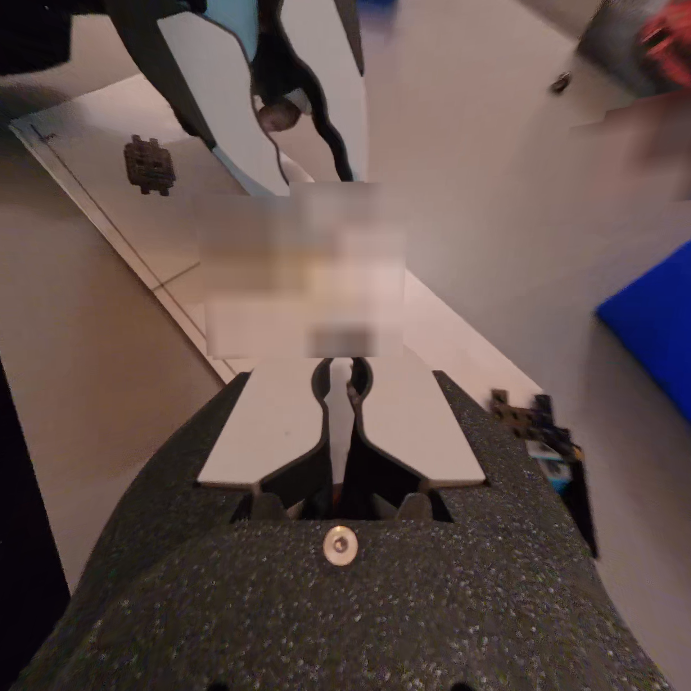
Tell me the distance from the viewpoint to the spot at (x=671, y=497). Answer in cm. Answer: I'd say 15.1 centimetres.
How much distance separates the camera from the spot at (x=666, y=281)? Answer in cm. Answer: Close to 14.7 centimetres.
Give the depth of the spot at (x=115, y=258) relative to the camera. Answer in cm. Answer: 17.6 centimetres, roughly.
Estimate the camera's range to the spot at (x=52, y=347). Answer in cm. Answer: Maybe 15.4 centimetres.
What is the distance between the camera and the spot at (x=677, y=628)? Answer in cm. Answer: Maybe 13.0 centimetres.
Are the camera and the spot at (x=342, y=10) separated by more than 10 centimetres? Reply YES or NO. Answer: YES
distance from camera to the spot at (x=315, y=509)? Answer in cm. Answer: Depth: 13.4 centimetres.
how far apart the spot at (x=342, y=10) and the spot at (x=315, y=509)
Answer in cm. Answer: approx 22.3 centimetres
